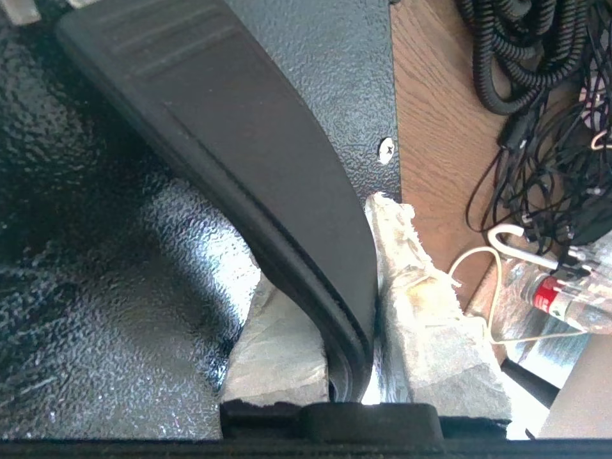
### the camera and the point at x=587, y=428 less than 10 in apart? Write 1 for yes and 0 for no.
0

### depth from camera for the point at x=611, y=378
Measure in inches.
26.1 in or so.

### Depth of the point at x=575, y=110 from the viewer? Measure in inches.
Its depth is about 25.5 in.

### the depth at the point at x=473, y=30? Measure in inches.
I'd estimate 18.9 in.

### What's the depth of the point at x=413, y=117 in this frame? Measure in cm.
Looks like 49.8 cm.

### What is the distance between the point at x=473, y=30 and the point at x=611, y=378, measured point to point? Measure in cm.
It comes to 60.4 cm.

